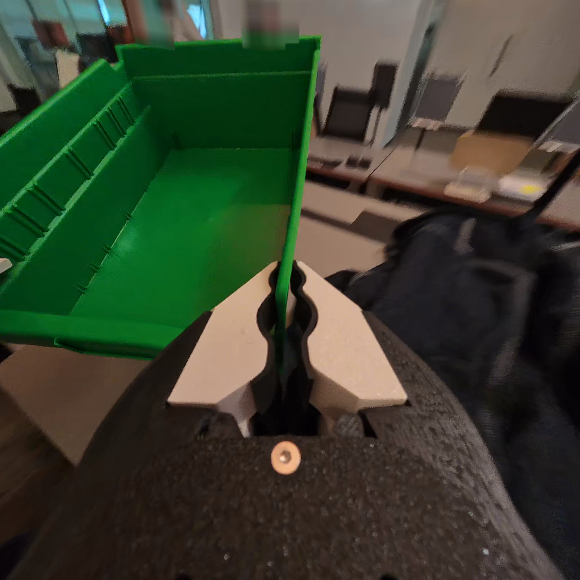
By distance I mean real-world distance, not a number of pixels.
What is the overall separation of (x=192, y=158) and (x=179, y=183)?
48 millimetres

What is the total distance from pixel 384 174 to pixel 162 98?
67.78 inches

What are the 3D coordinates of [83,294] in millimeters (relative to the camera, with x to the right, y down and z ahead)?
(-186, 4, 219)

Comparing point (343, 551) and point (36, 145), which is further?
point (36, 145)

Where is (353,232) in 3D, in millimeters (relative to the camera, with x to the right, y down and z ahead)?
(148, -135, 567)

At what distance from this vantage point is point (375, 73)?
2200 mm

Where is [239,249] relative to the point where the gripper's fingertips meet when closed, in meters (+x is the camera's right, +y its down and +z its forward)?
(-0.049, -0.025, 0.088)

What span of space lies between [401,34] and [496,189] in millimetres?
3258

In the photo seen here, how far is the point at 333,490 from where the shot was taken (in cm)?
4.5

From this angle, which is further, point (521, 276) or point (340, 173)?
point (340, 173)

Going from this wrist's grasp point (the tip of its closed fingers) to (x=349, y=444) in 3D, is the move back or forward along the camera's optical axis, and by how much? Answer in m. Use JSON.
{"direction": "back", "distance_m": 0.101}

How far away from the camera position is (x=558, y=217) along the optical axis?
4.322 feet

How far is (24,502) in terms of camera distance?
982mm

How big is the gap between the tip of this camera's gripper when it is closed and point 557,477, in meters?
0.283

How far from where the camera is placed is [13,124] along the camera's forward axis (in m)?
4.058

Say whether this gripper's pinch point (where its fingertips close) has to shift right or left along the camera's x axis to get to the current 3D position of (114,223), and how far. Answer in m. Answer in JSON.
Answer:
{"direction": "left", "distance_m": 0.178}

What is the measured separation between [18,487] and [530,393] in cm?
172.8

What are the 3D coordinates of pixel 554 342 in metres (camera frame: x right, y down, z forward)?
(0.280, 0.056, 0.258)

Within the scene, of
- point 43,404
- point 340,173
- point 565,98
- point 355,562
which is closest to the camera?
point 355,562

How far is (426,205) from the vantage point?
63.61 inches

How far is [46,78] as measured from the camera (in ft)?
15.521

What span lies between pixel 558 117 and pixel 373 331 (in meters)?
1.772

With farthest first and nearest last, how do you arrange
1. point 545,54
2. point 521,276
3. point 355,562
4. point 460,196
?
point 545,54 > point 460,196 > point 521,276 > point 355,562

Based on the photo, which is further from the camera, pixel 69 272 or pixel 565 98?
pixel 565 98

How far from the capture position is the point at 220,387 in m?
0.067

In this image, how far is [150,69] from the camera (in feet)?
0.849

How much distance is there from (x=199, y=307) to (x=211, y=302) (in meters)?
0.011
